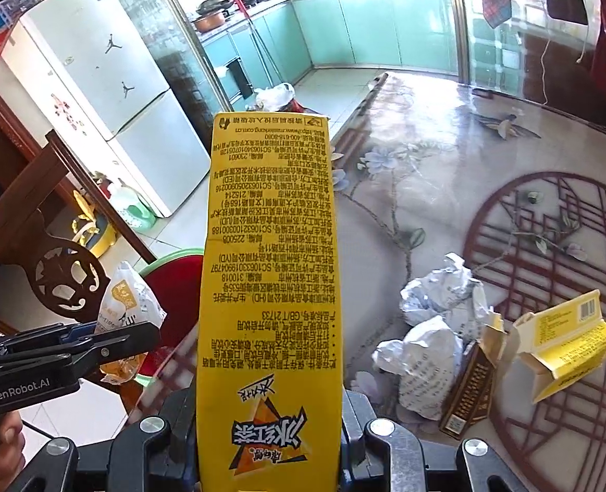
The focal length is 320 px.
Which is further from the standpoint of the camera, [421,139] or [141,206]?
[141,206]

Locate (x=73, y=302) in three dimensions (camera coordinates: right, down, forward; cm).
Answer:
(-50.6, 11.4, 57.4)

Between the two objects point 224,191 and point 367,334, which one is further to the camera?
point 367,334

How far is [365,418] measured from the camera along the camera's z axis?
82 mm

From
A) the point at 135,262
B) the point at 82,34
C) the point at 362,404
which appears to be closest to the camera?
the point at 362,404

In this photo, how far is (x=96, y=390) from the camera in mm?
1130

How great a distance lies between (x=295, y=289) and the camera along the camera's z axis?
8.0cm

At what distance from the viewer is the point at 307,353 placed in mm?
76

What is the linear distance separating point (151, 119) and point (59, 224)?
1.612 metres

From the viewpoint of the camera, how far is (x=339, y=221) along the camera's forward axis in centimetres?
38.2

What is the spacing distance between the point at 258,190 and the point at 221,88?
176.4 centimetres

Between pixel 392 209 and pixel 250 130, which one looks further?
pixel 392 209

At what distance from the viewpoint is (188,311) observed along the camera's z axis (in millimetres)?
607

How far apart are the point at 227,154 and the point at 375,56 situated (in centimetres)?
278.0

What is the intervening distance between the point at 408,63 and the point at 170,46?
1.788 m

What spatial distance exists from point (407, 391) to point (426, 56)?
263.8 cm

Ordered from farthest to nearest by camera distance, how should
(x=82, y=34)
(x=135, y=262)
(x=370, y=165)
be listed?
1. (x=135, y=262)
2. (x=82, y=34)
3. (x=370, y=165)

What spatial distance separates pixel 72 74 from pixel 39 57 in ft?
0.700

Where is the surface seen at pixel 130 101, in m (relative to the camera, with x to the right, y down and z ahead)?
(-0.822, -0.752, 1.321)

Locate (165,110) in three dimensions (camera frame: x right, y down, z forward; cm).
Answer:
(-71.3, -75.5, 151.9)

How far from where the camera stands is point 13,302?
70.02 inches

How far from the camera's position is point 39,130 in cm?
132.4

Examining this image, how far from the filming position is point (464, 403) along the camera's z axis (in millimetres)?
184
